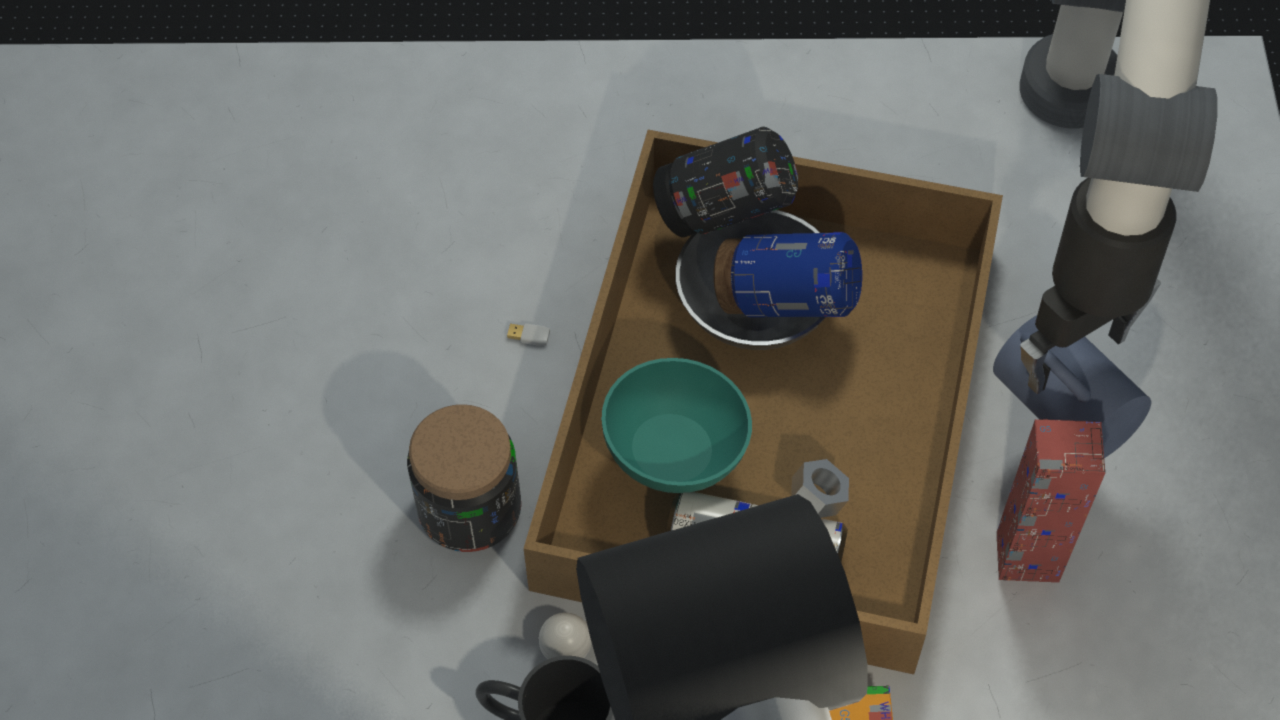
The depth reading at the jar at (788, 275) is 1.5 m.
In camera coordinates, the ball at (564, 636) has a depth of 1.4 m.
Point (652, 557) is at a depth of 0.9 m.
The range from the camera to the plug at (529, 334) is 1.6 m.
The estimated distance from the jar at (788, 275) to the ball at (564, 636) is 0.3 m.
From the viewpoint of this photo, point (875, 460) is 1.6 m away.
